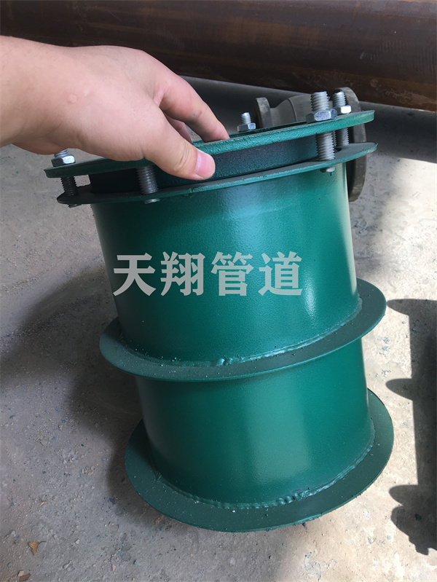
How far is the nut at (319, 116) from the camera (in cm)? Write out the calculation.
Edges: (305, 118), (336, 112)
Actual size ≈ 2.1 cm
Size in pixels = √((336 − 305)² + (118 − 112)²) = 32 px
Focal length ≈ 490 px
Distance from the camera = focal length × actual size ÷ size in pixels = 490 × 2.1 ÷ 32 = 32.2 cm
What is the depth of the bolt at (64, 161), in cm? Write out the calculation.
Edges: (59, 152), (76, 193)
Actual size ≈ 3.8 cm
Size in pixels = √((76 − 59)² + (193 − 152)²) = 44 px
Distance from the camera = focal length × actual size ÷ size in pixels = 490 × 3.8 ÷ 44 = 42.3 cm
